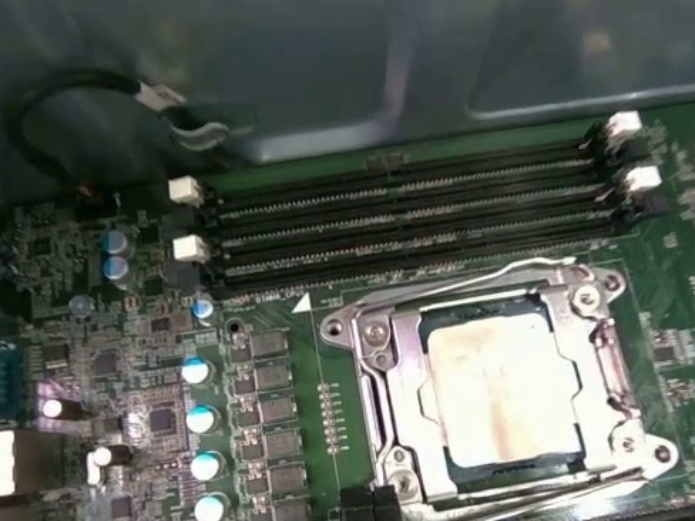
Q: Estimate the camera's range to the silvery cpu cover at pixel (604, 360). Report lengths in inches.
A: 6.9 inches.
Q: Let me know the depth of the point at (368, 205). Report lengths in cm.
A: 19.6 centimeters.
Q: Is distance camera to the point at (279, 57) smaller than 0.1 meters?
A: No.
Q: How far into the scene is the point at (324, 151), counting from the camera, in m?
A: 0.205 meters.
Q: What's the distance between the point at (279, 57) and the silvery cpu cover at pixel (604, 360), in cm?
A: 13.3 centimeters.
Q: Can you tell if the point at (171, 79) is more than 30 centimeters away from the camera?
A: No.
